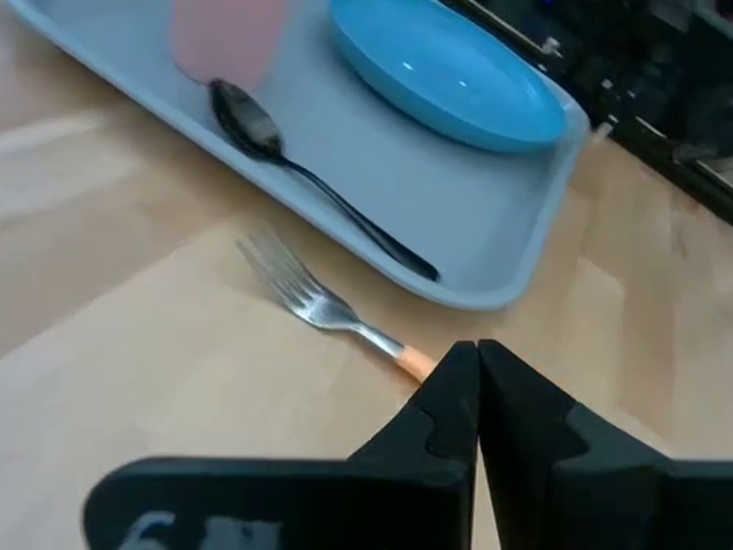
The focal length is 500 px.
**Question:** Moving the plate seen at x=431, y=61 horizontally to reach the spoon seen at x=245, y=121: right or left?
**Answer:** Left

**Question:** From where the camera sits, is the plate seen at x=431, y=61 closer or farther than the fork seen at x=306, y=297?
**Answer:** Farther

**Question:** If the goal is to widen the gap to the spoon seen at x=245, y=121, should the gripper travel up or down in the image?
**Answer:** Down

**Question:** Is the gripper located left or right of the fork seen at x=306, y=297 in the camera view?
**Answer:** Right

**Question:** which direction in depth does the spoon seen at x=245, y=121 travel to get to the plate seen at x=431, y=61: farther from the camera or closer to it?
**Answer:** Farther

**Question:** Please state whether the fork seen at x=306, y=297 is down or up from the plate seen at x=431, y=61 in the image frame.
**Answer:** Down

